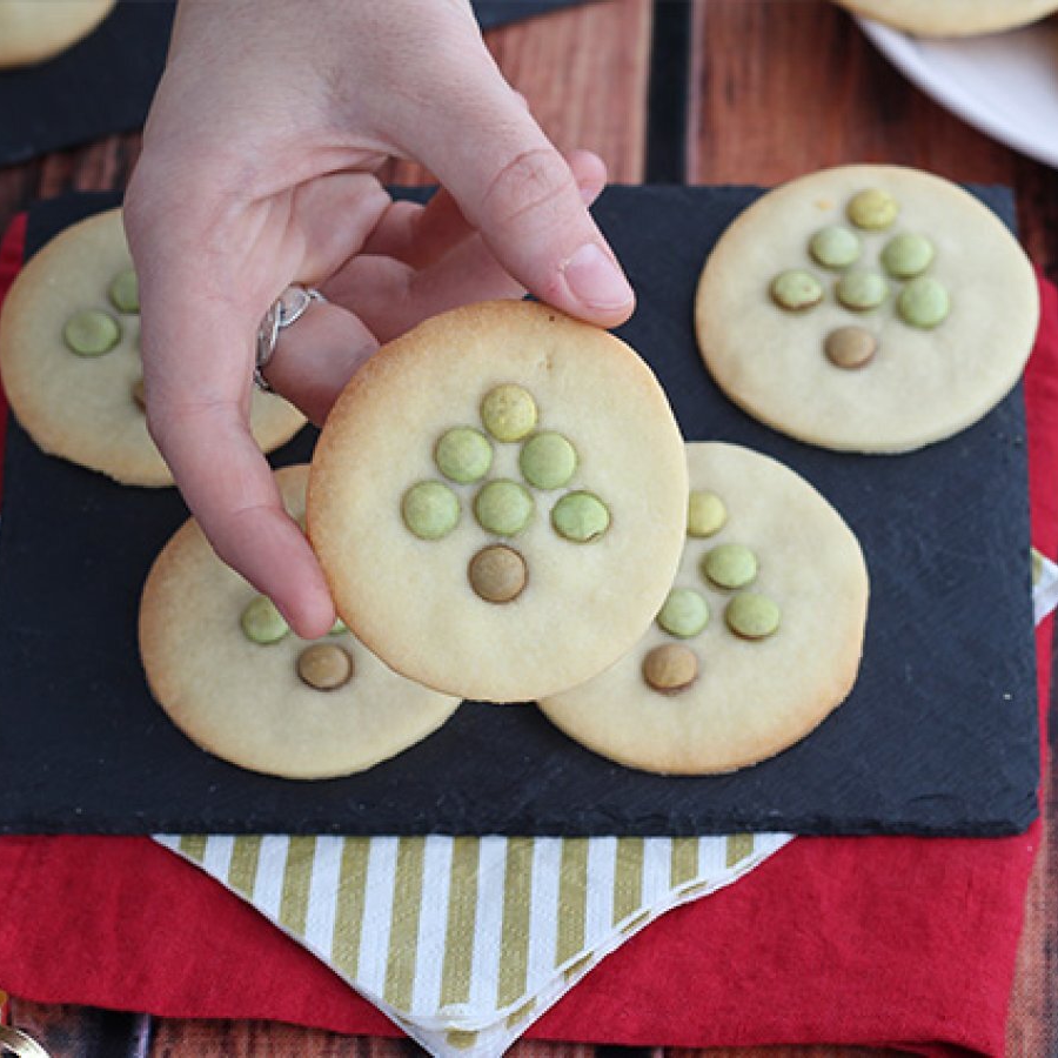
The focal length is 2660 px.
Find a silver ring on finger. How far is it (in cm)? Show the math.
Location: (280, 323)
Edges: (252, 381), (302, 287)
Apparent size = sqrt((302 - 252)^2 + (381 - 287)^2) = 106 px
True size ≈ 2.2 cm
Depth = focal length * true size / apparent size = 2660 * 2.2 / 106 = 55.2 cm
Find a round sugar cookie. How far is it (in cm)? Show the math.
Location: (499, 500)
Edges: (462, 694), (538, 305)
Apparent size = sqrt((538 - 462)^2 + (694 - 305)^2) = 396 px
True size ≈ 7.6 cm
Depth = focal length * true size / apparent size = 2660 * 7.6 / 396 = 51.1 cm
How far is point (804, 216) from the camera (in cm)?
61.4
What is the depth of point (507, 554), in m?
0.508
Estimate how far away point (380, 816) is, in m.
0.556
